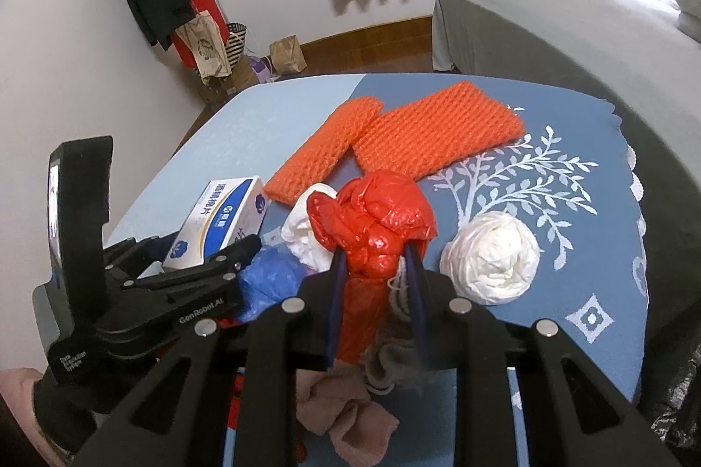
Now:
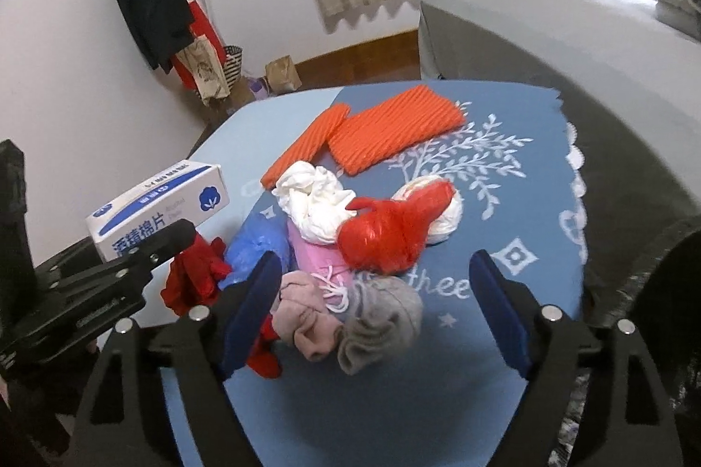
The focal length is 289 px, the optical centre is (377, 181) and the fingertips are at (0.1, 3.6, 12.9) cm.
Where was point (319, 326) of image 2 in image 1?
[364, 424]
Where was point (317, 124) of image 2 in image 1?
[338, 120]
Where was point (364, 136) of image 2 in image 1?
[402, 143]
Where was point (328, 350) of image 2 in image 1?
[381, 459]
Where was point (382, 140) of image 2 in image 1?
[426, 151]
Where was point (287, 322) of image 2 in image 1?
[321, 420]
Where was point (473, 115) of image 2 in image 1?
[528, 125]
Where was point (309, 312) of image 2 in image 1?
[349, 408]
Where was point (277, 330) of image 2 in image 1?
[307, 427]
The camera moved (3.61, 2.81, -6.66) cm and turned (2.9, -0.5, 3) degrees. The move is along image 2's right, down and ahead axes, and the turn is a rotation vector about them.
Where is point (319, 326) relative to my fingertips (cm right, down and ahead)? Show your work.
Match in image 1: (364, 424)
Lens distortion: too large to triangulate
Estimated depth ≈ 15.9 cm
Right of the camera ≈ -3.5 cm
Down from the camera ≈ 8.9 cm
From the fingertips = (right, down, depth) - fingertips = (-3.5, 8.9, 15.9) - (0.1, 3.6, 12.9) = (-3.6, 5.3, 3.0) cm
If I closed now, would that point be between the fingertips? no
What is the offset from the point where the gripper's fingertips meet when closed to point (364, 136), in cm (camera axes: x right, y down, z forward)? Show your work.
Match in image 1: (402, 143)
Lens distortion: small
Without the rotation = (402, 143) rotated by (-2.9, 0.5, -3) degrees = (403, 156)
Disparity in x = 403 - 364 = 39 px
Pixels from centre = 403 - 377 = 26 px
Depth = (focal length · move right - pixels from centre · move ahead) / disparity = (289 · 3.61 - 26 · (-6.66)) / 39 = (1043.29 - (-173.16)) / 39 = 1216.45 / 39 = 31.2 cm
Right of the camera = (x - centre x) · depth / focal length = (364 - 377) · 31.2 / 289 = -1.4 cm
Down from the camera = (y - centre y) · depth / focal length = (136 - 181) · 31.2 / 289 = -4.9 cm
From the fingertips = (right, down, depth) - fingertips = (-1.4, -4.9, 31.2) - (0.1, 3.6, 12.9) = (-1.5, -8.5, 18.3) cm
If I closed now, would that point be between the fingertips? no
